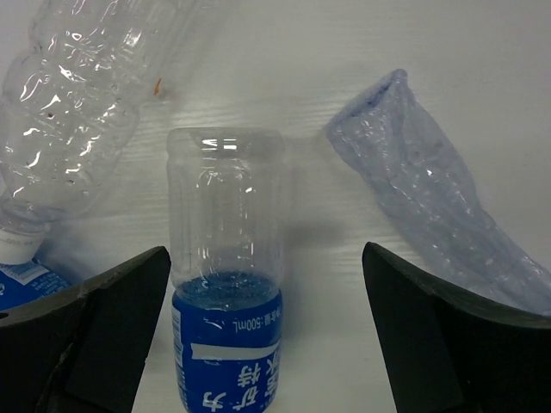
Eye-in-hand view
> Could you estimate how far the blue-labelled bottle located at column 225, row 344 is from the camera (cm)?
roughly 17.8 centimeters
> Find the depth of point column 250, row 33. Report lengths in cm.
roughly 21.3 centimeters
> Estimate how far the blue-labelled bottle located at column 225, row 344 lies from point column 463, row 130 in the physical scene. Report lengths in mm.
roughly 196 millimeters
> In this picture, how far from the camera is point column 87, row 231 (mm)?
roughly 234 millimeters
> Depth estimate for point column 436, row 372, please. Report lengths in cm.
roughly 8.2 centimeters
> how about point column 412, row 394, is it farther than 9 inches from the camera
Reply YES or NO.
NO
